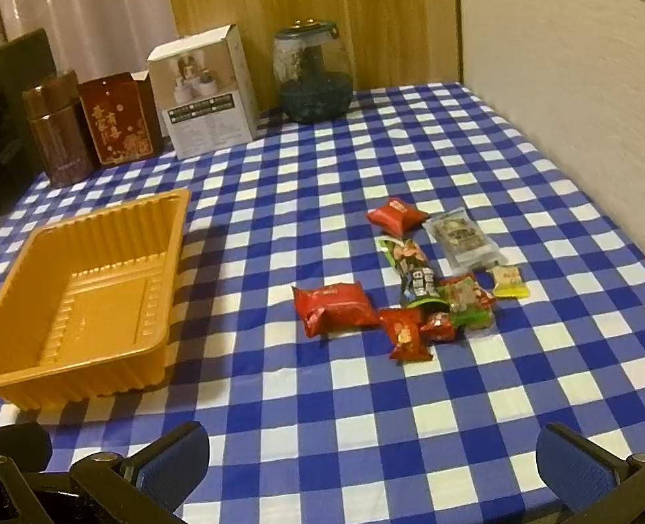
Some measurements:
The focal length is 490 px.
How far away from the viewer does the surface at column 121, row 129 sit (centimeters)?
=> 80.3
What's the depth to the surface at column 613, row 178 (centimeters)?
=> 46.6
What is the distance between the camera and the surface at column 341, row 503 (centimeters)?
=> 28.8
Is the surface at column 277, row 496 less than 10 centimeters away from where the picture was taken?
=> No.
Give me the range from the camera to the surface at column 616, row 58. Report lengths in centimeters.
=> 40.9
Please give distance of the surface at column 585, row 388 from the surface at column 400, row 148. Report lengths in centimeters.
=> 45.8
